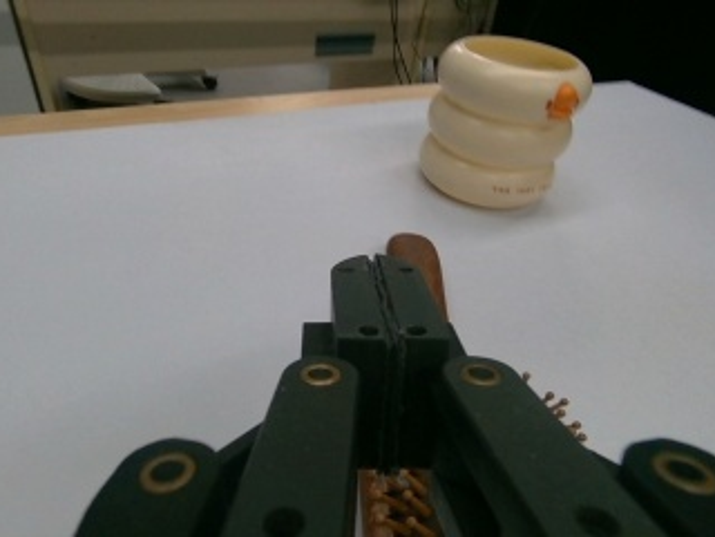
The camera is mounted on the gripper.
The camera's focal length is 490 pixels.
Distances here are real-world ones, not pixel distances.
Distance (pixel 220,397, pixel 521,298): 18 cm.
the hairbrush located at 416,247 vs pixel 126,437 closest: Pixel 126,437.
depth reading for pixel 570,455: 6 cm.
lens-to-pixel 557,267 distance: 32 cm.
